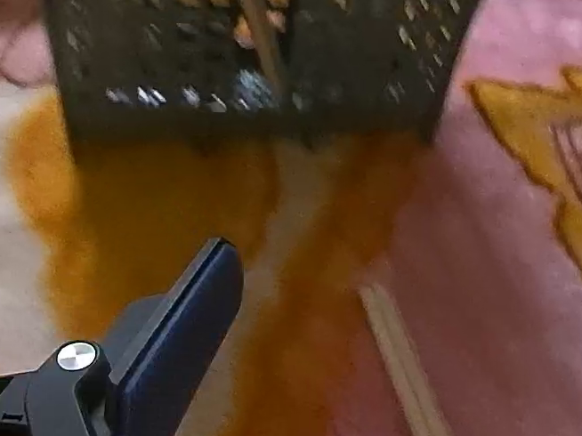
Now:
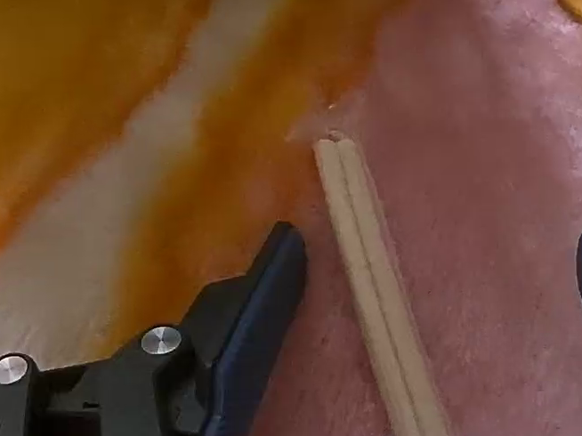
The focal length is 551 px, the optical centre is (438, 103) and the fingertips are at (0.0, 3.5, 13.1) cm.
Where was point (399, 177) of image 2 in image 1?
[418, 312]
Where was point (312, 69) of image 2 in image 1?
[351, 242]
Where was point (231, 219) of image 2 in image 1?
[309, 345]
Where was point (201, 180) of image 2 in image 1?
[285, 321]
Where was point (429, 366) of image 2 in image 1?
[449, 429]
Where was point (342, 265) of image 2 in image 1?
[386, 370]
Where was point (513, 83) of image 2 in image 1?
[494, 240]
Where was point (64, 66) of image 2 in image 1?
[179, 246]
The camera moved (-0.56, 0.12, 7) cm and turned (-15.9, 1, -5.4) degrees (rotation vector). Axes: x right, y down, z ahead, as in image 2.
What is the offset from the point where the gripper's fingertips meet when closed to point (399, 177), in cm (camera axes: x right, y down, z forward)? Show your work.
In image 1: (418, 312)
Lens distortion: too large to triangulate
Depth by eye ≈ 13.6 cm
Right of the camera = (x − centre x) × depth / focal length = (399 − 438) × 13.6 / 551 = -1.0 cm
Down from the camera = (y − centre y) × depth / focal length = (177 − 103) × 13.6 / 551 = 1.8 cm
Offset = (right, down, depth) − fingertips = (-1.0, 1.8, 13.6) − (0.0, 3.5, 13.1) = (-1.0, -1.7, 0.5) cm
Is that point where the fingertips would close? maybe
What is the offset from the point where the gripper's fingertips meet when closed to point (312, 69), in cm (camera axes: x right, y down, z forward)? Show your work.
In image 1: (351, 242)
Lens distortion: small
With the camera's turn undone = (351, 242) rotated by (15.9, -1, 5.4) degrees = (338, 78)
Disparity in x = 338 − 312 = 26 px
Pixels from centre = 338 − 438 = -100 px
Depth = (focal length × move right − pixels from centre × move ahead) / disparity = (551 × (-0.56) − (-100) × 7) / 26 = (-308.56 − (-700)) / 26 = 391.44 / 26 = 15.1 cm
Right of the camera = (x − centre x) × depth / focal length = (312 − 438) × 15.1 / 551 = -3.5 cm
Down from the camera = (y − centre y) × depth / focal length = (69 − 103) × 15.1 / 551 = -0.9 cm
Offset = (right, down, depth) − fingertips = (-3.5, -0.9, 15.1) − (0.0, 3.5, 13.1) = (-3.5, -4.4, 2.0) cm
Is that point where the fingertips would close? no
